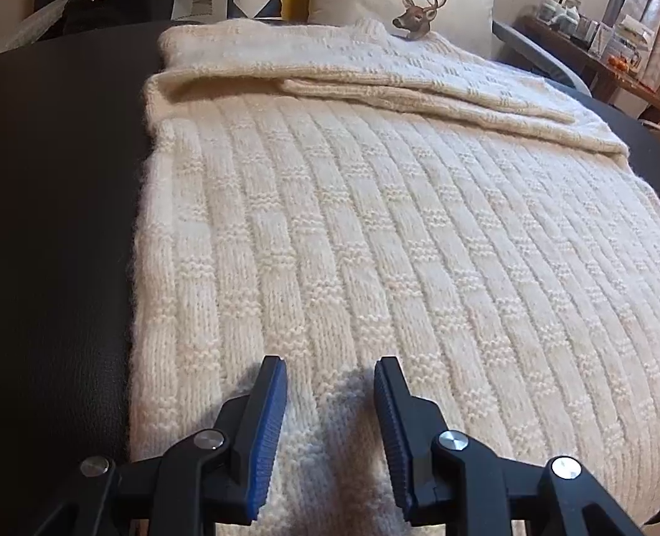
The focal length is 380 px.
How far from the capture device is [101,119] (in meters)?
0.219

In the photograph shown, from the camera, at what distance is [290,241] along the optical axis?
0.163 m

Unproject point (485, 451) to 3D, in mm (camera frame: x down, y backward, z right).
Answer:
(40, -72, 34)

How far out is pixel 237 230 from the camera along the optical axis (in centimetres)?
16.2

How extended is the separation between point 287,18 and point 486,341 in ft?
3.085

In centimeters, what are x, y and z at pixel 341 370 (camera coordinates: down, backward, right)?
(3.5, -12.9, 0.4)

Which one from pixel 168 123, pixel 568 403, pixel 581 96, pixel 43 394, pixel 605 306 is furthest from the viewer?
pixel 581 96

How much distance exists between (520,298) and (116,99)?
299mm

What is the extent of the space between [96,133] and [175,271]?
14.6 centimetres

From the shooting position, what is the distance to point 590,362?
14.7 cm

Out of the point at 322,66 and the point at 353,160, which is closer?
the point at 353,160

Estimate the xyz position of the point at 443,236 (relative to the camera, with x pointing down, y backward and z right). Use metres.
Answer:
(-0.015, -0.182, 0.056)

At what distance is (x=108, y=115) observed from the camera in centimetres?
22.3

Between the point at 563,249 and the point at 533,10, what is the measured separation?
153.8cm

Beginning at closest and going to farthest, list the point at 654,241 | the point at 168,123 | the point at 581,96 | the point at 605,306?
the point at 605,306 → the point at 168,123 → the point at 654,241 → the point at 581,96

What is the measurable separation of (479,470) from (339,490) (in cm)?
5.3

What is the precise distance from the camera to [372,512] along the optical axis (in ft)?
0.328

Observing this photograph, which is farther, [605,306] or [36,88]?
[36,88]

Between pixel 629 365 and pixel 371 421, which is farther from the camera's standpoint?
pixel 629 365

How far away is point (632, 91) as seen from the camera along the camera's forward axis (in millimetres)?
890

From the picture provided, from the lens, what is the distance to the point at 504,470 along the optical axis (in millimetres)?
71

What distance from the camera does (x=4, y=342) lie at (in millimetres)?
114

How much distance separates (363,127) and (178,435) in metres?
0.205
